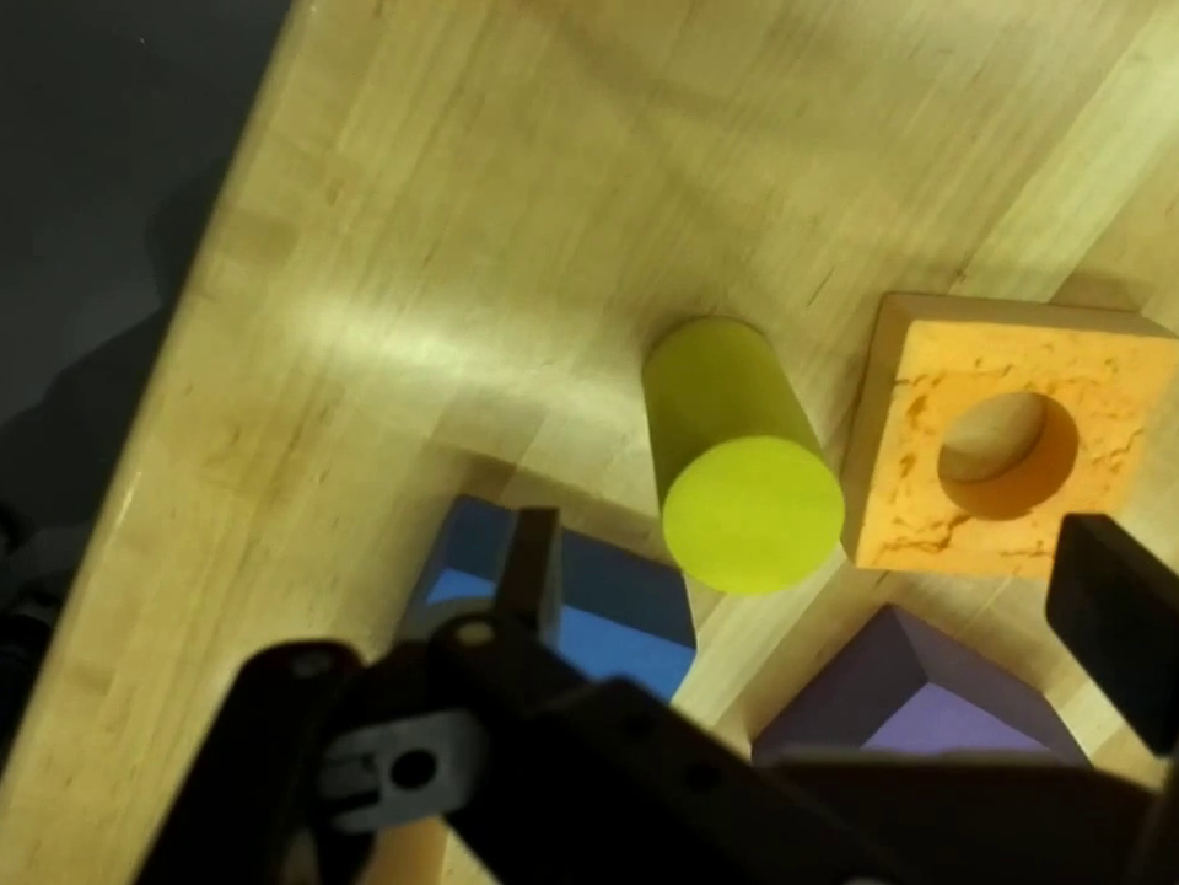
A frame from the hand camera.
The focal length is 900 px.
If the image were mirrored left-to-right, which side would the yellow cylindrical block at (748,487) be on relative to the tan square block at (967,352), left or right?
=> right
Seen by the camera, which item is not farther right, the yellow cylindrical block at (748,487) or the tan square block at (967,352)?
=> the yellow cylindrical block
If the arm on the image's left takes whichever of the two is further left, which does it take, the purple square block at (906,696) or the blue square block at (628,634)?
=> the blue square block
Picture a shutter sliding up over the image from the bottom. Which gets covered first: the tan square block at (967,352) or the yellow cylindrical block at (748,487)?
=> the yellow cylindrical block
